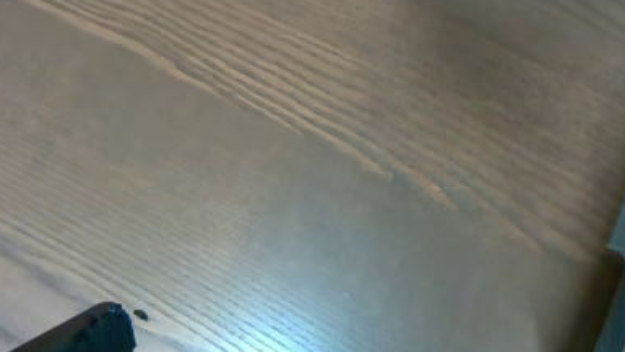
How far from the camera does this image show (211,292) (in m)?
0.439

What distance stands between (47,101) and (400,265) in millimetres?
331

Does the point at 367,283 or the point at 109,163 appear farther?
the point at 109,163

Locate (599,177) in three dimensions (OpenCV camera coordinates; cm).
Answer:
(23.5, 0.2, 40.9)

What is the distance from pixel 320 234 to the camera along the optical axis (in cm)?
43.3

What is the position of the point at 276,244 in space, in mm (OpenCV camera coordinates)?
(-27, 55, 437)

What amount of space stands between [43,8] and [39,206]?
6.91 inches

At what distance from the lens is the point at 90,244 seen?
0.456 meters

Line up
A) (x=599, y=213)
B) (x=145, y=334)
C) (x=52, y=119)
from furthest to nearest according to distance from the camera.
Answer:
1. (x=52, y=119)
2. (x=145, y=334)
3. (x=599, y=213)

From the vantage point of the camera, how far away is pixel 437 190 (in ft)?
1.393

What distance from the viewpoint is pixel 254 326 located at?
1.418 feet

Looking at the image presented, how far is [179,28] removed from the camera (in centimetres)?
46.7

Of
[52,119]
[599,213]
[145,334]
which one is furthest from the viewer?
[52,119]

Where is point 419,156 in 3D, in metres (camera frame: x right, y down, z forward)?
(0.089, -0.016, 0.429)

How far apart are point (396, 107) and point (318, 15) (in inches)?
4.19

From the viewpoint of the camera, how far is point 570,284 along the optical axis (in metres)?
0.403

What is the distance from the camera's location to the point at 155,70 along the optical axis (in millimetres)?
466

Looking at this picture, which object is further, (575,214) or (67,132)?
(67,132)

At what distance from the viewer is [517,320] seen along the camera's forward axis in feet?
1.333

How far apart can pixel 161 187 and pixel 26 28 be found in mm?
192

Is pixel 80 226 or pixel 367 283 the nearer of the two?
pixel 367 283

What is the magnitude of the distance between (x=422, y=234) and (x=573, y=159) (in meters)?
0.139

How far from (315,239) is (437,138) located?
129 mm
